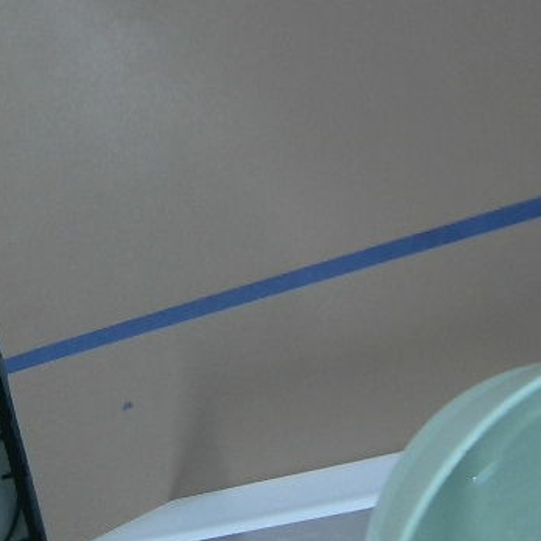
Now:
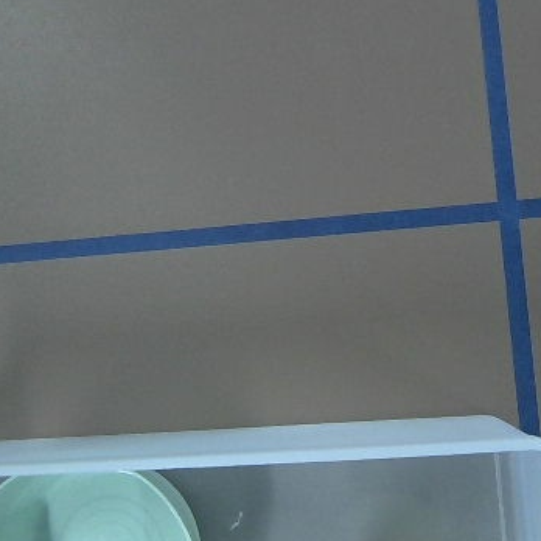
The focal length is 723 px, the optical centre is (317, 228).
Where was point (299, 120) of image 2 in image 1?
[420, 126]
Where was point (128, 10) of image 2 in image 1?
[229, 59]
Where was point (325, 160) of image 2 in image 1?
[457, 161]
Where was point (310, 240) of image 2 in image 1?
[458, 244]
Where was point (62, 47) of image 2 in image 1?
[177, 110]
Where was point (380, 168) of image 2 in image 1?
[515, 156]
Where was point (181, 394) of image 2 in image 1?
[363, 422]
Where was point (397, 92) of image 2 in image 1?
[516, 73]
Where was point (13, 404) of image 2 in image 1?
[207, 459]
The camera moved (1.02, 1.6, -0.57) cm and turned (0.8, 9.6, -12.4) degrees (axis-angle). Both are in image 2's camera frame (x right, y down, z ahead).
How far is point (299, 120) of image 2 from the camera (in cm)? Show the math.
Match in image 1: (420, 126)
Lens distortion: small
With the camera's turn undone = (420, 126) rotated by (-0.8, -9.6, 12.4) degrees = (317, 149)
Parallax in y = 149 - 120 = 29 px
Pixels from centre = 149 - 228 = -79 px
Depth = (focal length × move down - pixels from centre × move ahead) / parallax = (723 × 1.6 - (-79) × (-0.57)) / 29 = (1156.8 - 45.03) / 29 = 1111.77 / 29 = 38.3 cm
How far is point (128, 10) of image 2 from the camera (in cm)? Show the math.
Match in image 1: (229, 59)
Lens distortion: small
With the camera's turn undone = (229, 59) rotated by (-0.8, -9.6, 12.4) degrees = (143, 36)
Parallax in y = 36 - 10 = 26 px
Pixels from centre = 36 - 228 = -192 px
Depth = (focal length × move down - pixels from centre × move ahead) / parallax = (723 × 1.6 - (-192) × (-0.57)) / 26 = (1156.8 - 109.44) / 26 = 1047.36 / 26 = 40.3 cm
